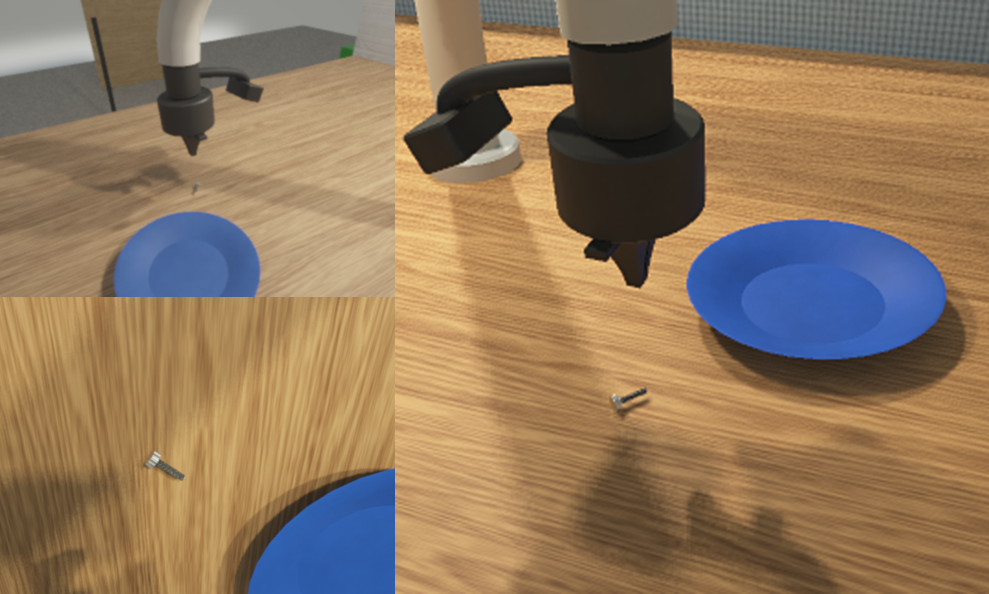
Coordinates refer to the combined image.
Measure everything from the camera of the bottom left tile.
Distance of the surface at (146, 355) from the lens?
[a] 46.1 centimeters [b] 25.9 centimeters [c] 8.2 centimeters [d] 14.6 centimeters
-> [d] 14.6 centimeters
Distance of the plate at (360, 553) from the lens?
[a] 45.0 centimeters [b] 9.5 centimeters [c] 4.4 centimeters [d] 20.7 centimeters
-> [d] 20.7 centimeters
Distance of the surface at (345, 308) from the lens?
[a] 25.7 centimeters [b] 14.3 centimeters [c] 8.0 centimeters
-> [b] 14.3 centimeters
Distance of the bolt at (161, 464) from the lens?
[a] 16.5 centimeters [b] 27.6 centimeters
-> [a] 16.5 centimeters
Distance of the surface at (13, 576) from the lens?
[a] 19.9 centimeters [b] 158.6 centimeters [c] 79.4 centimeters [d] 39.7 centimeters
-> [a] 19.9 centimeters
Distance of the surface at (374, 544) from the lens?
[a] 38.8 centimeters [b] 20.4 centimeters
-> [b] 20.4 centimeters
